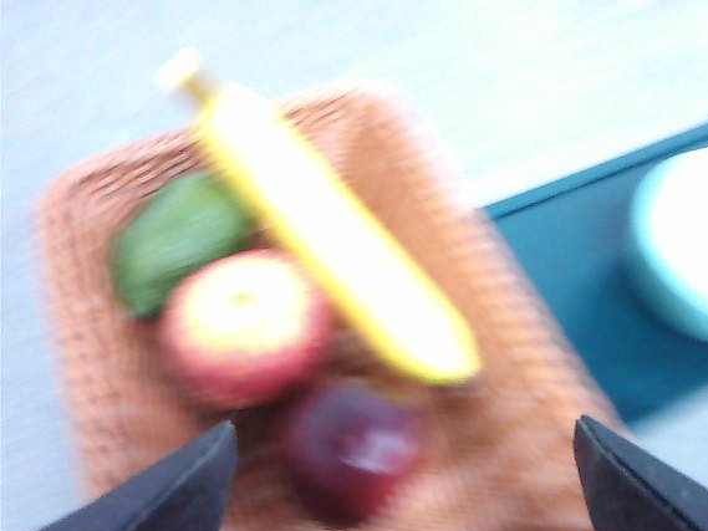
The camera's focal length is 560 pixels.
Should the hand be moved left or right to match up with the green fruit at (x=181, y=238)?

Left

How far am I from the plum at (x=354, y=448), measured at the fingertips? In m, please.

0.104 meters

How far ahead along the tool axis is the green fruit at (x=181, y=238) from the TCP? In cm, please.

16.2 centimeters

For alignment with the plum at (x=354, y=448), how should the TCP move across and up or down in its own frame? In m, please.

Left: 0.022 meters, down: 0.061 meters

